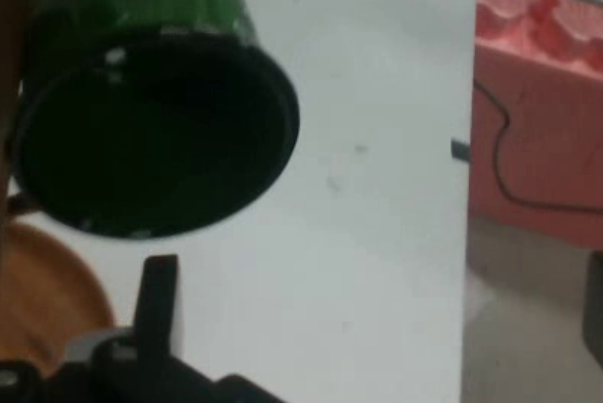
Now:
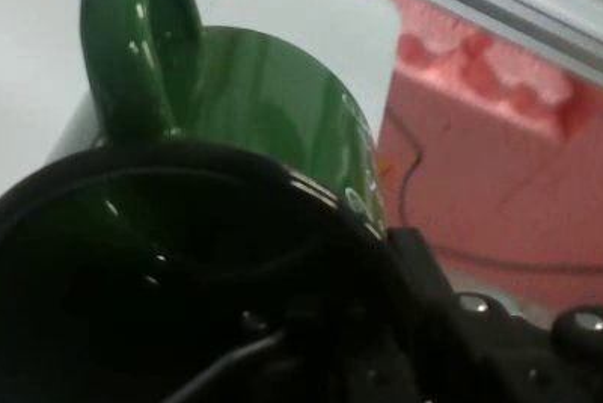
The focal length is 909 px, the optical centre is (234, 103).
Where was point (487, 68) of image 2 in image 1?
[557, 29]
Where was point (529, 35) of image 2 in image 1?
out of view
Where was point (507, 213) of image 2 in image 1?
[593, 168]
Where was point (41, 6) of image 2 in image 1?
hidden
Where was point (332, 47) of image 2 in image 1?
[415, 23]
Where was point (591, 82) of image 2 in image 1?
out of view
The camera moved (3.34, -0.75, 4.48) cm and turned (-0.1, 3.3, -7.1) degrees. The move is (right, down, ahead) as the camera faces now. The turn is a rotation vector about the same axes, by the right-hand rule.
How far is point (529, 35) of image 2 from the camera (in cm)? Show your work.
Same point in image 1: out of view, so can't triangulate
Depth by eye ~ 93.9 cm
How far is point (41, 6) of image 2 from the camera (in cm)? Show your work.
Same point in image 1: hidden, so can't triangulate
Depth by eye ~ 59.3 cm
